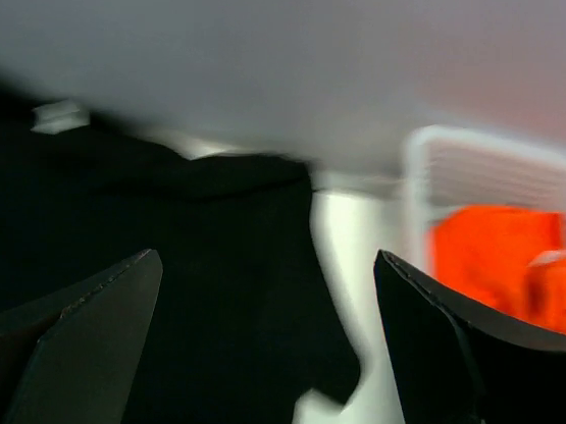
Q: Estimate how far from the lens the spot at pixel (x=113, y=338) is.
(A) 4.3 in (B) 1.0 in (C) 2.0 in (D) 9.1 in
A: A
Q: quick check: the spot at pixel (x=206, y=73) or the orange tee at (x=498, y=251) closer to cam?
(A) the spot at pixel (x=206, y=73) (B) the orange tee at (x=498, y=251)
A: A
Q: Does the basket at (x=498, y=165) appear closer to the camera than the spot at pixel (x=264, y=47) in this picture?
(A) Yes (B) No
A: B
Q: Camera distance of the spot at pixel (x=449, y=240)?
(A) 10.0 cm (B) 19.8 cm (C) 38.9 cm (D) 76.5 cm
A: C
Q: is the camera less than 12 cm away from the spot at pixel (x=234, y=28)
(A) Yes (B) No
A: B
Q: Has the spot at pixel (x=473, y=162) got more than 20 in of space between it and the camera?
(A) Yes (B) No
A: B
